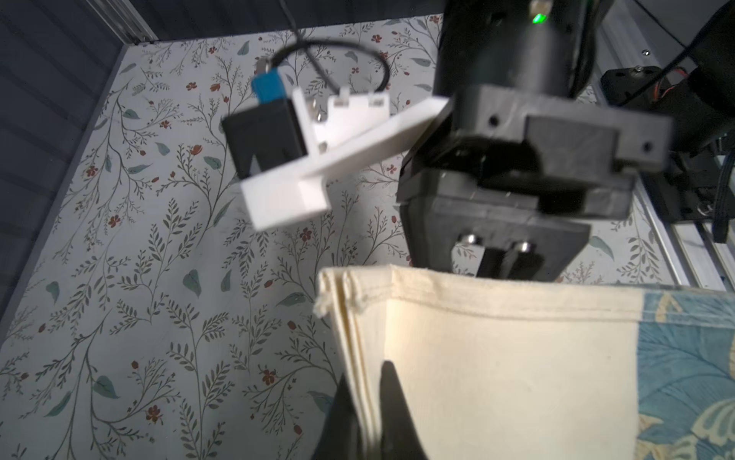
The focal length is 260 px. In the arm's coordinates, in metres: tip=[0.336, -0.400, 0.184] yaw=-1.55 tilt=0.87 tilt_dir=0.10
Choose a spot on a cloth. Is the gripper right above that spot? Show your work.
Cloth: pixel (516, 358)
Spot straight below the gripper: (384, 356)
Gap right in the picture ≈ 0.062 m
Gap up in the picture ≈ 0.005 m
Picture right, in the arm's axes = (cos(yaw), sin(yaw)) = (cos(-1.55), sin(-1.55)) = (0.021, -1.000)
Picture up, in the arm's axes = (-sin(yaw), cos(yaw)) = (1.000, 0.021)
Move = gap right · picture right + gap up · picture up = 0.062 · (0.021, -1.000) + 0.005 · (1.000, 0.021) = (0.006, -0.062) m
Target = tip + move = (0.336, -0.400) + (0.006, -0.062) = (0.342, -0.462) m
Distance to move = √(0.006² + (-0.062)²) = 0.062 m
Lined up (within 0.02 m)? 0.062 ≥ 0.02, so no
